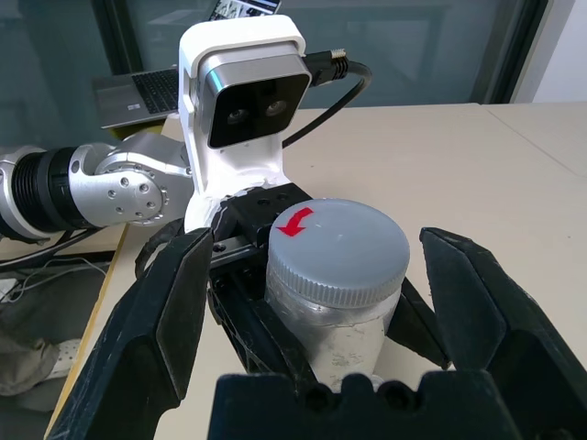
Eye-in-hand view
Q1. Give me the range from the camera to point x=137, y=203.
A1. I'd say 22.7 cm.

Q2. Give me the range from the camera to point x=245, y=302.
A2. I'd say 14.2 cm.

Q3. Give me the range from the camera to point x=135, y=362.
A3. I'd say 7.1 cm.

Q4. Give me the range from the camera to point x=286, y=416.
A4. I'd say 5.7 cm.

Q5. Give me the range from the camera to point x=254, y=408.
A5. I'd say 5.8 cm.

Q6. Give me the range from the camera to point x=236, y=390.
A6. I'd say 6.1 cm.

